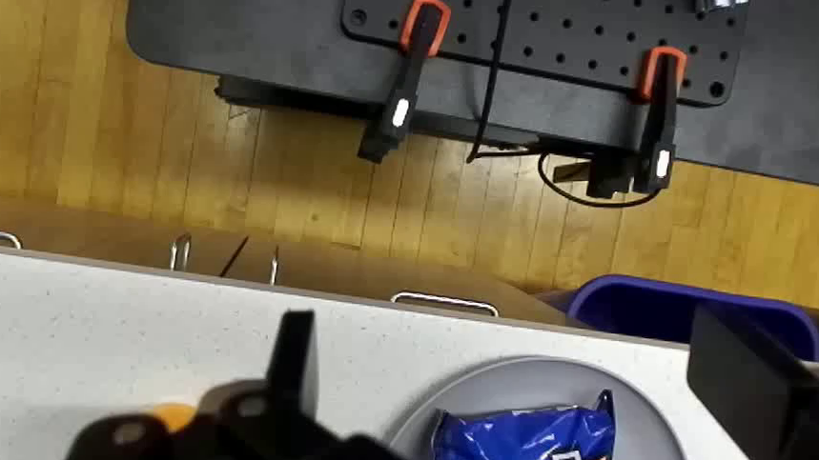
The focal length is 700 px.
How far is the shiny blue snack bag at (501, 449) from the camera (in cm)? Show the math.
Physical size ≈ 13.5 cm
Opposite edges: (435, 458), (614, 434)
Size in pixels = √((614 - 435)² + (458 - 434)²) = 181 px
Depth = focal length × physical size / size in pixels = 700 × 13.5 / 181 = 52.2 cm
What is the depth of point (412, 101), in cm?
47.7
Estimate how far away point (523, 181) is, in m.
1.428
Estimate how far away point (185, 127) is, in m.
1.332
